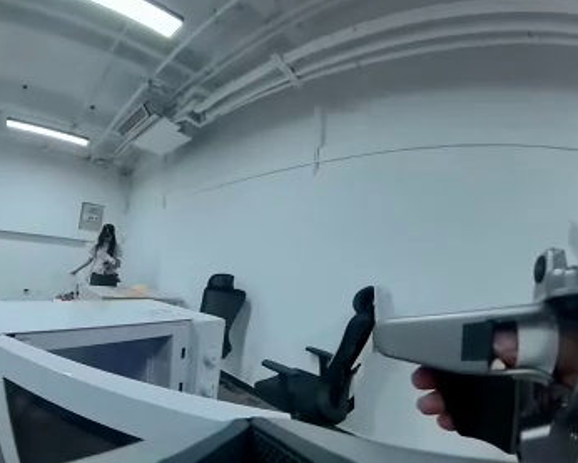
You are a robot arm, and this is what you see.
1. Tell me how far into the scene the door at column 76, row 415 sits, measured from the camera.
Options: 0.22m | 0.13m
0.13m
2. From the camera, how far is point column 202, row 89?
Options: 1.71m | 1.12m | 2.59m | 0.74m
2.59m
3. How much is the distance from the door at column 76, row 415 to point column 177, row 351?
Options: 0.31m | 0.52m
0.31m
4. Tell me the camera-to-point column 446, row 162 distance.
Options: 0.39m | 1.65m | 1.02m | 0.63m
1.65m
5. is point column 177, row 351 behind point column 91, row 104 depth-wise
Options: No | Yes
No
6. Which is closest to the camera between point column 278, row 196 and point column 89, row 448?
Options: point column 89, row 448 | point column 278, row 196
point column 89, row 448
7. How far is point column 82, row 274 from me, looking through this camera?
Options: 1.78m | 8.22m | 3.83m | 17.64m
3.83m
